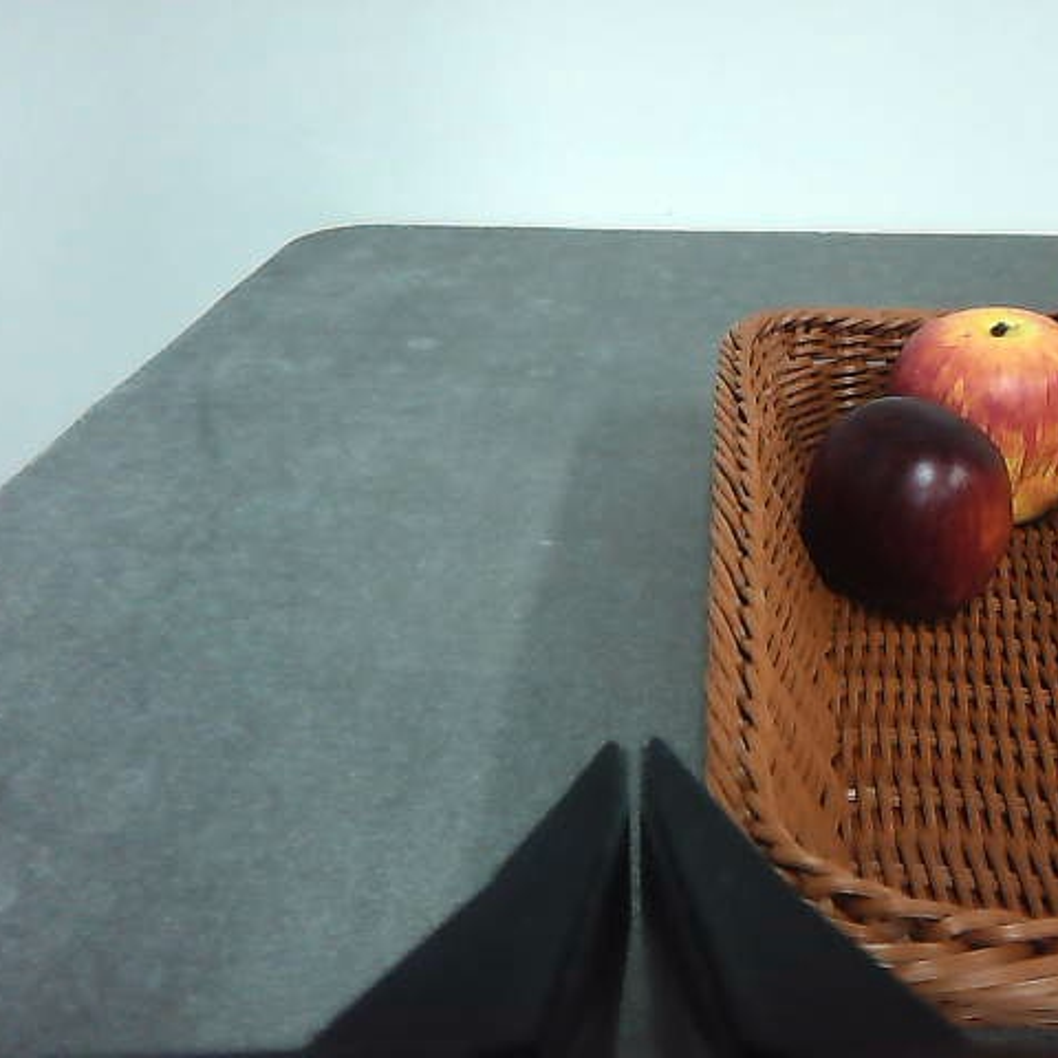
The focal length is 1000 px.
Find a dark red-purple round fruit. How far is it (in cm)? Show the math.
Location: (907, 508)
Edge pixels: (810, 473), (1009, 539)
Size in the image = √((1009 - 810)² + (539 - 473)²) = 210 px
Real size ≈ 6.2 cm
Distance = focal length × real size / size in the image = 1000 × 6.2 / 210 = 29.5 cm
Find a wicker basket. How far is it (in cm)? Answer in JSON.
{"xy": [1048, 825], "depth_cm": 25.0}
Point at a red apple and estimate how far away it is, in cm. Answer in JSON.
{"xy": [1008, 369], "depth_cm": 32.6}
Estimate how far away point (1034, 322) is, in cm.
34.0
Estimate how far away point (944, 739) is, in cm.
27.3
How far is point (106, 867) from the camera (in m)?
0.247
